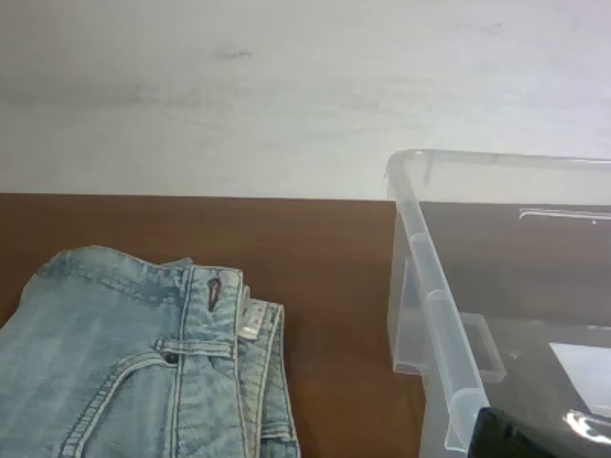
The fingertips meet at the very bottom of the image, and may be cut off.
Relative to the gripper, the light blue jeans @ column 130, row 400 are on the left.
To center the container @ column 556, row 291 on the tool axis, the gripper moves 25.1 centimeters to the right and 11.6 centimeters down.
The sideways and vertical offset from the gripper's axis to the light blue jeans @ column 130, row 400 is 6.0 centimeters to the left and 12.7 centimeters down.
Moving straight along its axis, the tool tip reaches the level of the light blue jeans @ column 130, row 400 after 15.2 centimeters.
